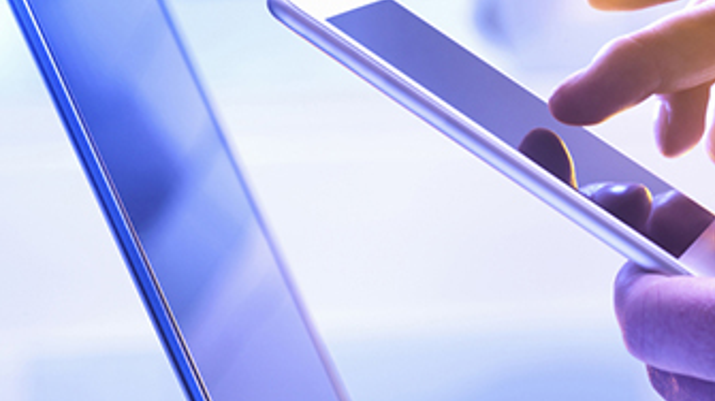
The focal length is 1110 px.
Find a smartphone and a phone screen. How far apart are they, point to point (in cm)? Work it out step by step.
Smartphone: at (502, 124), depth ≈ 25.7 cm
Phone screen: at (526, 122), depth ≈ 26.6 cm
Gap in the image plane ≈ 0.7 cm
Depth gap = 26.6 − 25.7 = 0.9 cm
Distance = √(gap in the image plane² + depth gap²) = √(0.7² + 0.9²) = 1.1 cm
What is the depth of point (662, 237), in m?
0.248
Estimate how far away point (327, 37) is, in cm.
25.9
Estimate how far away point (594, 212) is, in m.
0.242
